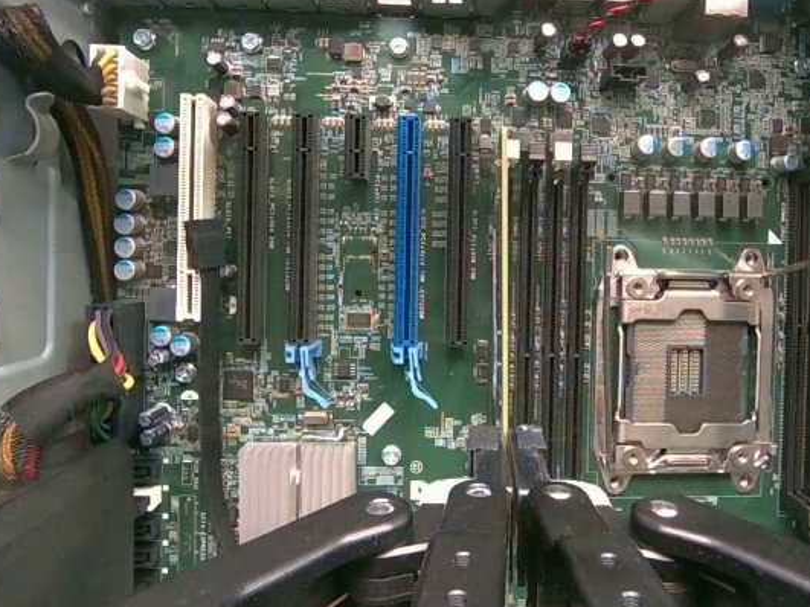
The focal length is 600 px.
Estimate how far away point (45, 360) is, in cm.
20.5
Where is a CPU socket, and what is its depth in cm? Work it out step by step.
Position in the image: (685, 366)
Endpoints: (684, 272), (684, 472)
Apparent size = 472 − 272 = 200 px
Physical size ≈ 8.3 cm
Depth = focal length × physical size / apparent size = 600 × 8.3 / 200 = 24.9 cm
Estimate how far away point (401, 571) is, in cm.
9.4
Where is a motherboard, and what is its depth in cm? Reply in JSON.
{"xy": [359, 267], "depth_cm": 24.3}
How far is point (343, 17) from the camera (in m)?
0.24
